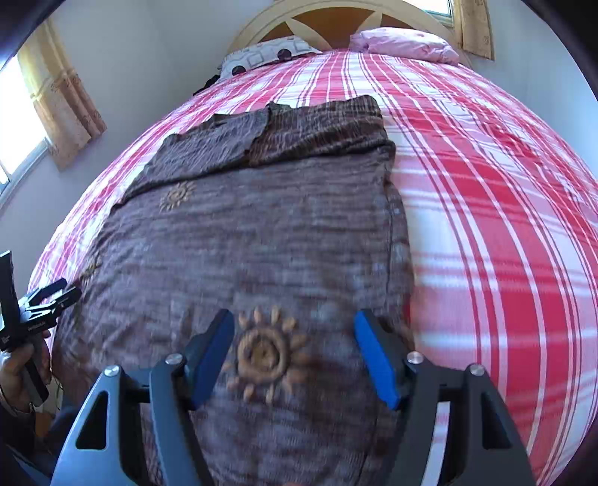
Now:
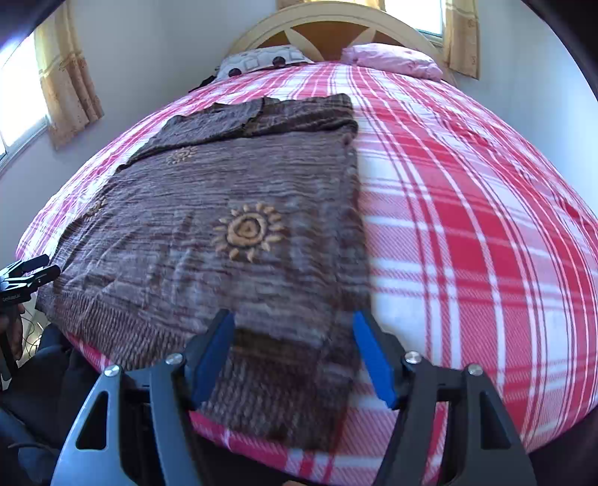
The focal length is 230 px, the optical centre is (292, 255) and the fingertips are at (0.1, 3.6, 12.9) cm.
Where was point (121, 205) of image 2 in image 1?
[114, 272]
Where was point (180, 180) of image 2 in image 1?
[174, 242]
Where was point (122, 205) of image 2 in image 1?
[115, 273]
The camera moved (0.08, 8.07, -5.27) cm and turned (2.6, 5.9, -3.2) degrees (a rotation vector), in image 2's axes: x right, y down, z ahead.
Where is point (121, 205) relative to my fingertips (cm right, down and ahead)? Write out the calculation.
In image 1: (114, 272)
Lens distortion: too large to triangulate
Estimated depth ≈ 23.1 cm
Right of the camera ≈ -22.1 cm
Down from the camera ≈ -6.5 cm
From the fingertips = (right, down, depth) − fingertips = (-22.1, -6.5, 23.1) − (0.1, 3.6, 12.9) = (-22.2, -10.1, 10.2) cm
Is that point where the fingertips would close? no
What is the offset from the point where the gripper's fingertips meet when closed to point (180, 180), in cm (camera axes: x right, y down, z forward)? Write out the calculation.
In image 1: (174, 242)
Lens distortion: too large to triangulate
Estimated depth ≈ 24.3 cm
Right of the camera ≈ -13.5 cm
Down from the camera ≈ -9.1 cm
From the fingertips = (right, down, depth) − fingertips = (-13.5, -9.1, 24.3) − (0.1, 3.6, 12.9) = (-13.6, -12.7, 11.4) cm
Is that point where the fingertips would close? no
